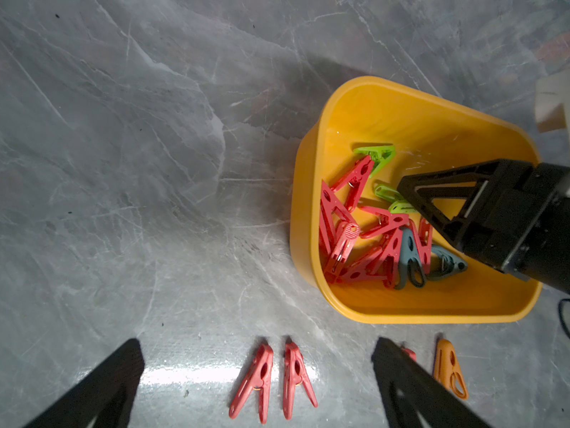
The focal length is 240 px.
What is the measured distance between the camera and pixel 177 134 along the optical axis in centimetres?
18.8

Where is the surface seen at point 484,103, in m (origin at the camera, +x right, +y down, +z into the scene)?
(0.258, -0.134, 0.337)

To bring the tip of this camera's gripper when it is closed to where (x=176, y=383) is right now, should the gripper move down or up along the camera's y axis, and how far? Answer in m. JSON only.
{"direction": "down", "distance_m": 0.072}

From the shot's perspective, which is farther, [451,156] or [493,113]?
[493,113]

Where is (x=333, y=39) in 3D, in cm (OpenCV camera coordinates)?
(4.9, -16.7, 25.1)

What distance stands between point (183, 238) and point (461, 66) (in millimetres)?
386

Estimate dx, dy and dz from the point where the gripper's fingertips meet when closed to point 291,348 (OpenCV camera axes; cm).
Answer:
(1.4, 5.7, 11.1)

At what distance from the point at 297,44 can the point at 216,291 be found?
0.229 metres

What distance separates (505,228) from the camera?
0.523 feet

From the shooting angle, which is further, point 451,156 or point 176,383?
point 451,156

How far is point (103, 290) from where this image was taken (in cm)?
16.2

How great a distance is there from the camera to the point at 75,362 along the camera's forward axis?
154 mm

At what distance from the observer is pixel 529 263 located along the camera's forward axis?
0.156 meters

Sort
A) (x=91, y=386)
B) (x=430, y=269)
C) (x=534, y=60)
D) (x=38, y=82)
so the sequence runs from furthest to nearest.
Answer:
(x=534, y=60) → (x=430, y=269) → (x=38, y=82) → (x=91, y=386)

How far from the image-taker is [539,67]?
387 millimetres

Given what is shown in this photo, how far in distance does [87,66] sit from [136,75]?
33mm

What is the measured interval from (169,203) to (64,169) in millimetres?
74

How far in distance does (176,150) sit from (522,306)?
320 mm

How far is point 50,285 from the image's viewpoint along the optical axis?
15.0 centimetres

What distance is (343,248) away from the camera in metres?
0.228

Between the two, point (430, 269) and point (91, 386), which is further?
point (430, 269)

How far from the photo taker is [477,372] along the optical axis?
303 mm

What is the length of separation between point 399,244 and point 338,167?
0.310ft

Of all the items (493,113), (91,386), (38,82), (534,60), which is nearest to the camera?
(91,386)

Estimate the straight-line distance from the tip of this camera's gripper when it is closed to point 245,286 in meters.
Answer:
0.111

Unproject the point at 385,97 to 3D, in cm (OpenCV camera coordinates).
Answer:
(7.7, -8.5, 19.5)

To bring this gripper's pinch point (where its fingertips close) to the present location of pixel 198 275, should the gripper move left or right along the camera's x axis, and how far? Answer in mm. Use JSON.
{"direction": "left", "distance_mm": 62}
